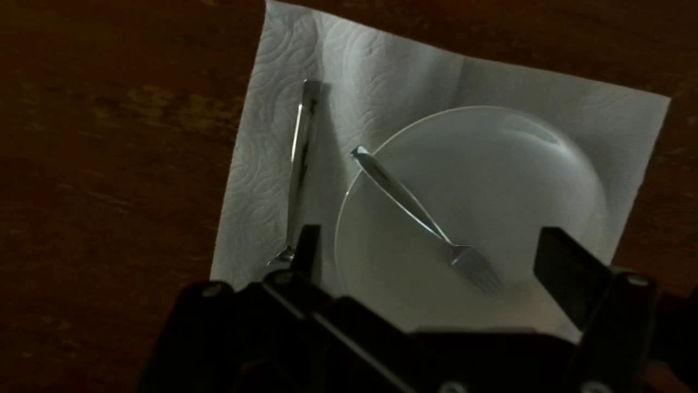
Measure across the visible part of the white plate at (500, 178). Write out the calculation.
Actual span ≈ 21.3 cm
Edges: (340, 212), (605, 227)
Apparent span = √((605 − 340)² + (227 − 212)²) = 265 px
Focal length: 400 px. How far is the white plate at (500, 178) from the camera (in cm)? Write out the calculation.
Distance = focal length × actual span ÷ apparent span = 400 × 21.3 ÷ 265 = 32.2 cm
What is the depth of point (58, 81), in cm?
31.5
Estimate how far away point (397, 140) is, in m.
0.299
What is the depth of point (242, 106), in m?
0.320
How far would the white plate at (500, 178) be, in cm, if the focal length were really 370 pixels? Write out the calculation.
Distance = focal length × actual span ÷ apparent span = 370 × 21.3 ÷ 265 = 29.7 cm
